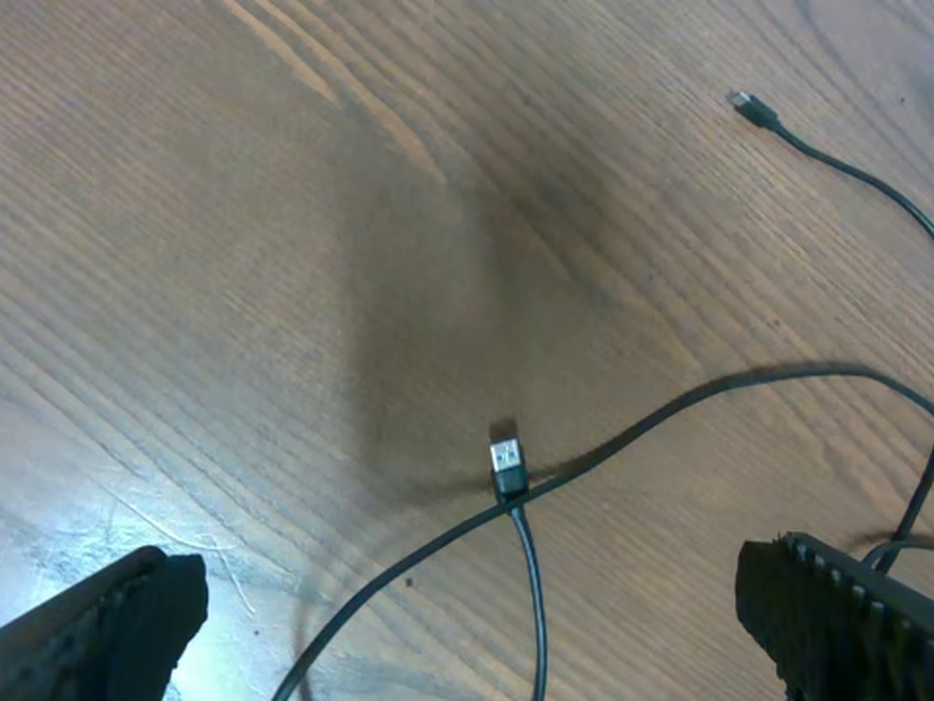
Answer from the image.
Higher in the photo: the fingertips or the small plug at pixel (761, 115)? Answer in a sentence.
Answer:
The small plug at pixel (761, 115) is higher in the photo.
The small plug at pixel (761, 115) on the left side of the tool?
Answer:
no
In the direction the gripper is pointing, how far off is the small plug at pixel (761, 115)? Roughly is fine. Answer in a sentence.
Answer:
For the fingertips to be even with the small plug at pixel (761, 115), the arm must advance 30 centimeters.
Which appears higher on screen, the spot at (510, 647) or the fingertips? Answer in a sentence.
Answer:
The fingertips are higher in the camera image.
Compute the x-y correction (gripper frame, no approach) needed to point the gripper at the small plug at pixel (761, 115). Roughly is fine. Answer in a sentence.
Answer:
To line the gripper up with the small plug at pixel (761, 115) in its own frame, it should move 16 centimeters to the right and 4 centimeters up.
